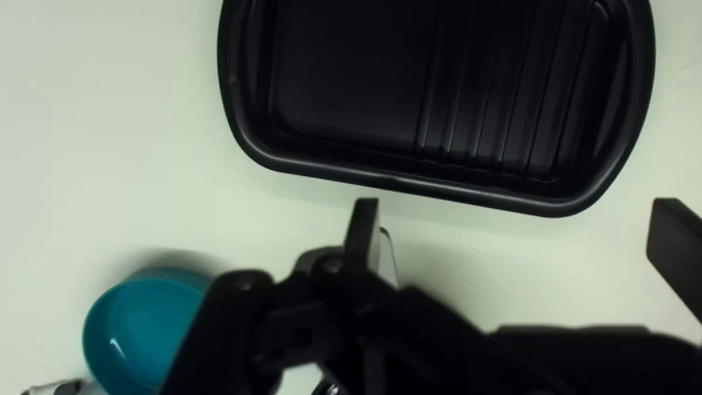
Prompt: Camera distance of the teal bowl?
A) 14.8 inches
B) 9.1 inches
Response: A)

